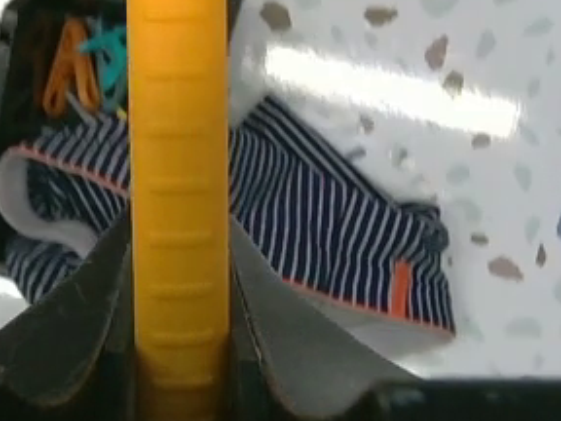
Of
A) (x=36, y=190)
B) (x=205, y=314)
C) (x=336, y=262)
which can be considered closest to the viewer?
(x=205, y=314)

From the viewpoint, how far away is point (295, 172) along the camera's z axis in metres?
0.435

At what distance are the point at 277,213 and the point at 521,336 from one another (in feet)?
0.548

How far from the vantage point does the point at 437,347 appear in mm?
472

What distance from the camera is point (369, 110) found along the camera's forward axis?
46.5 cm

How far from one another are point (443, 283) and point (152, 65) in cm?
38.8

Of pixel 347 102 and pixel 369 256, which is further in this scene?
pixel 347 102

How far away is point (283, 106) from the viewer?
0.448 m

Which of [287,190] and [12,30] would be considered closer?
[12,30]

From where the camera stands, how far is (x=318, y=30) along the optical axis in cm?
46.1

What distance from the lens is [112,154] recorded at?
0.372 metres

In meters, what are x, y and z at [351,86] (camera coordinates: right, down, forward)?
(0.042, -0.075, 0.464)

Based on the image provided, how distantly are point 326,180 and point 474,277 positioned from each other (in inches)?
4.32

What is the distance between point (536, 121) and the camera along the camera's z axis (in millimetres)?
467

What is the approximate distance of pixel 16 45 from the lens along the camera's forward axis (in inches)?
15.27

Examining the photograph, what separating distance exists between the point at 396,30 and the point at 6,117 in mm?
233

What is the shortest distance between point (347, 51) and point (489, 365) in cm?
20.3

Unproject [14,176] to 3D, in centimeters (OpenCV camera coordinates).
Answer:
(-13.3, -1.7, 37.2)

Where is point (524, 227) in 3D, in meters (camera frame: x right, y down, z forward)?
(0.142, 0.009, 0.470)

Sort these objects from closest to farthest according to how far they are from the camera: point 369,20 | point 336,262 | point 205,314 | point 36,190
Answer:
point 205,314 < point 36,190 < point 336,262 < point 369,20

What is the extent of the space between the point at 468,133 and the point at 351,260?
110mm

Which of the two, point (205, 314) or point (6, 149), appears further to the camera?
point (6, 149)

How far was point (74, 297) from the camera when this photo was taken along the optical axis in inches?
3.84
